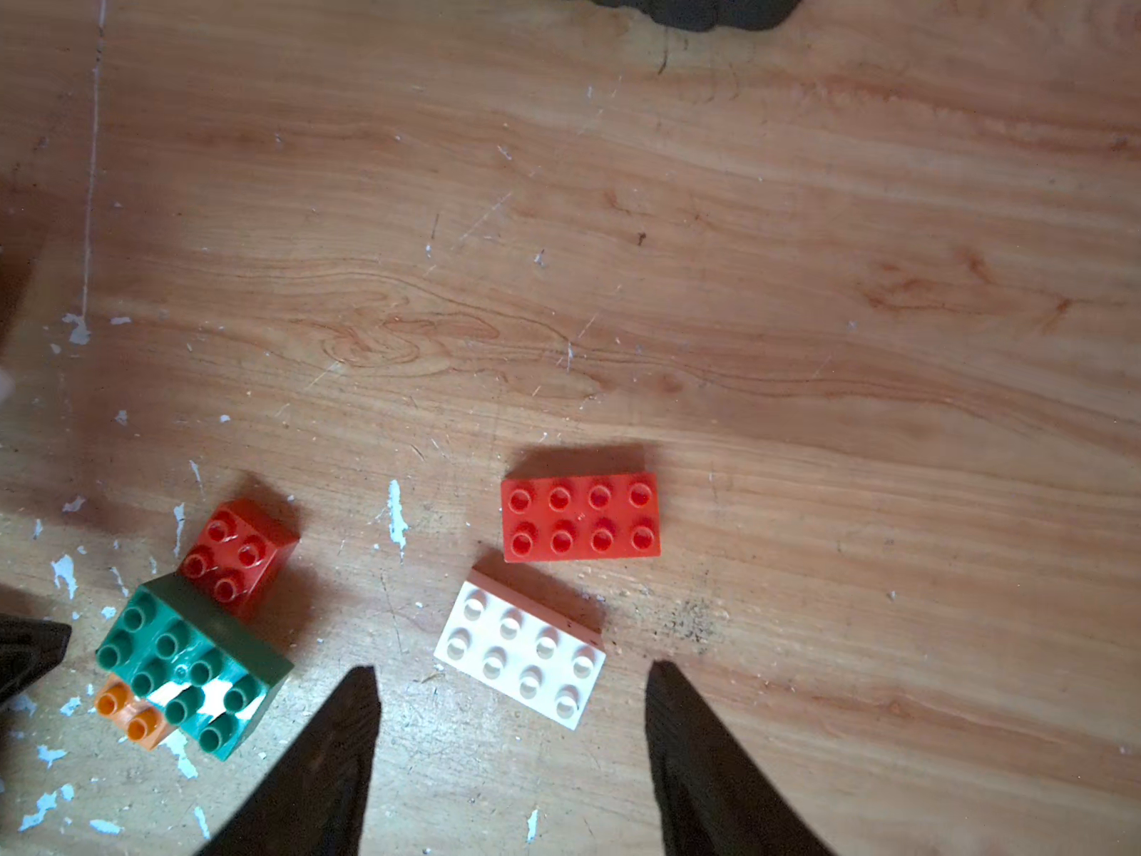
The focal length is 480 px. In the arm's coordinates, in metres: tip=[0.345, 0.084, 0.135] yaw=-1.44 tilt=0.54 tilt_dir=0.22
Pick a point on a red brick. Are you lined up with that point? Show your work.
Red brick: pixel (580, 517)
Going straight down, the gripper lands at: (533, 562)
Gap right in the image ≈ 0.020 m
Gap up in the image ≈ 0.021 m
Image right, in the arm's axes = (cos(yaw), sin(yaw)) = (cos(-1.44), sin(-1.44)) = (0.130, -0.991)
Image up, in the arm's axes = (-sin(yaw), cos(yaw)) = (0.991, 0.130)
Move = gap right * image right + gap up * image up = 0.020 * (0.130, -0.991) + 0.021 * (0.991, 0.130) = (0.023, -0.017) m
New position = tip + move = (0.345, 0.084) + (0.023, -0.017) = (0.368, 0.067) m
Distance to move = sqrt(0.023^2 + (-0.017)^2) = 0.029 m
Lined up (within 0.02 m)? 0.029 >= 0.02, so no
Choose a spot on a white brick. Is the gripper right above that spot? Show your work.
White brick: pixel (541, 654)
Going straight down, the gripper lands at: (533, 562)
Gap right in the image ≈ 0.004 m
Gap up in the image ≈ -0.030 m
Image right, in the arm's axes = (cos(yaw), sin(yaw)) = (cos(-1.44), sin(-1.44)) = (0.130, -0.991)
Image up, in the arm's axes = (-sin(yaw), cos(yaw)) = (0.991, 0.130)
Move = gap right * image right + gap up * image up = 0.004 * (0.130, -0.991) + (-0.030) * (0.991, 0.130) = (-0.029, -0.008) m
New position = tip + move = (0.345, 0.084) + (-0.029, -0.008) = (0.316, 0.076) m
Distance to move = sqrt((-0.029)^2 + (-0.008)^2) = 0.030 m
Lined up (within 0.02 m)? 0.030 >= 0.02, so no
